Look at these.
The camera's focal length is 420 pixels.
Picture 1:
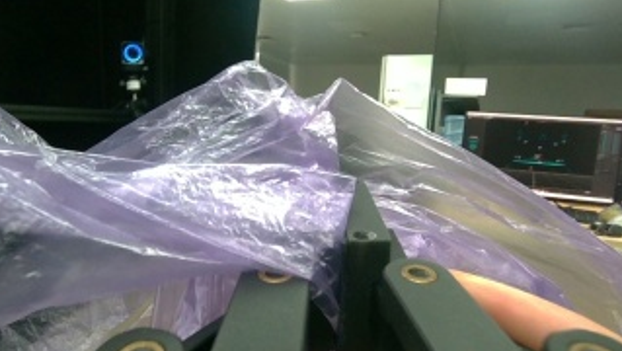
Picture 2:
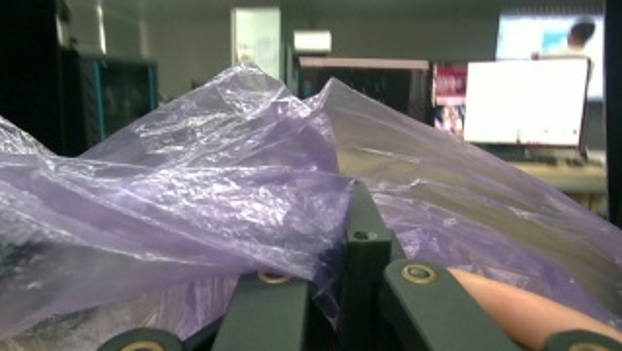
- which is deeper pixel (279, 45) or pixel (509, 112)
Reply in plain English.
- Pixel (279, 45) is farther.
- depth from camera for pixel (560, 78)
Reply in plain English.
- Around 177 cm.
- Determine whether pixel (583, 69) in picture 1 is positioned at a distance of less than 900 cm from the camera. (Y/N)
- Y
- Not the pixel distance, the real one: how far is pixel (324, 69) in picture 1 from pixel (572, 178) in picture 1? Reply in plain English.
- 350 cm
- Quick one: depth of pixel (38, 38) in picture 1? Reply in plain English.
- Close to 119 cm.
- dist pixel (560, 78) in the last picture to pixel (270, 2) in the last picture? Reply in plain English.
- My estimate is 322 cm.
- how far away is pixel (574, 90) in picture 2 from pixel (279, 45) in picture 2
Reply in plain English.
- Roughly 340 cm.
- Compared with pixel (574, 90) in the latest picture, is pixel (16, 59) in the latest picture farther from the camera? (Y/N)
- N
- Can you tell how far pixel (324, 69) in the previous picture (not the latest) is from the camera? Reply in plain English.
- Pixel (324, 69) in the previous picture (not the latest) sits about 494 cm away.
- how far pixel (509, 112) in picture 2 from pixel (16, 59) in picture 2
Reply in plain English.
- 185 cm
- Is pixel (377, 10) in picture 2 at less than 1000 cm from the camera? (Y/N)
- Y
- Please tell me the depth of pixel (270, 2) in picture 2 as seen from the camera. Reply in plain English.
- I'd estimate 431 cm.
